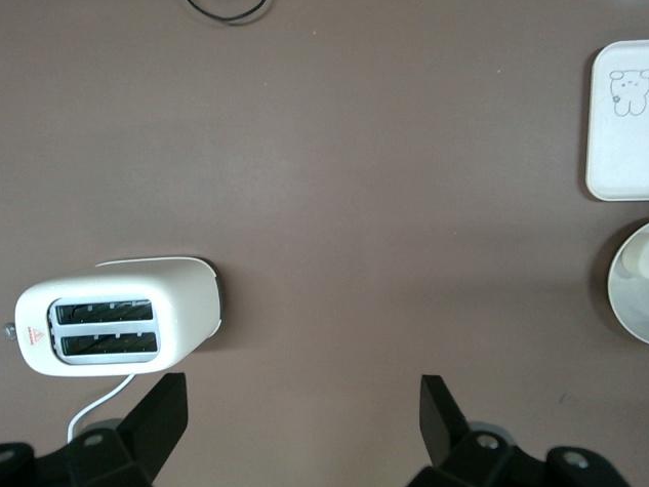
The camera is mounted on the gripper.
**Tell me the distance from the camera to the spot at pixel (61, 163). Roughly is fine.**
0.64 metres

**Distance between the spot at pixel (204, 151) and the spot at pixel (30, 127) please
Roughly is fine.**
0.29 metres

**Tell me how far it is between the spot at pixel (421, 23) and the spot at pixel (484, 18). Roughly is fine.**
0.09 metres

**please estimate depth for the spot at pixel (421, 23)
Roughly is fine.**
0.58 metres

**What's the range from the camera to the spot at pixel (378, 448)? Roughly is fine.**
0.65 metres

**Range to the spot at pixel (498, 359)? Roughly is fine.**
0.62 metres

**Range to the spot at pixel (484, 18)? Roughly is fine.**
0.57 metres

